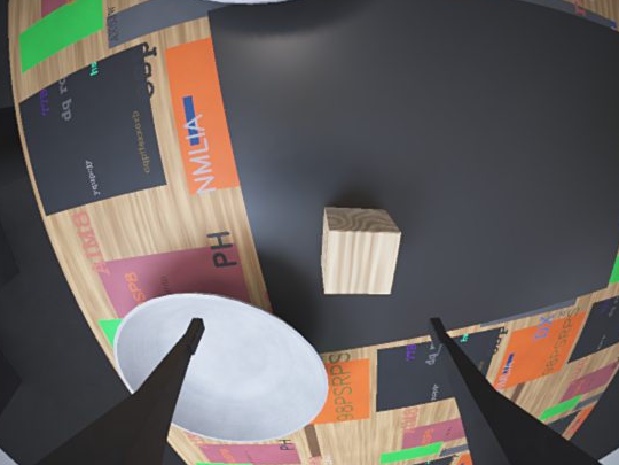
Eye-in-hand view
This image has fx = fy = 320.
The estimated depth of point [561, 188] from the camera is 0.216 m.
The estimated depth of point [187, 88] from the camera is 0.191 m.
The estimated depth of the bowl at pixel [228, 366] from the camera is 0.277 m.
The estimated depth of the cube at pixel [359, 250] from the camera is 0.188 m.
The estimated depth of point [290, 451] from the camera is 0.355 m.
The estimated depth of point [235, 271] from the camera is 0.245 m.
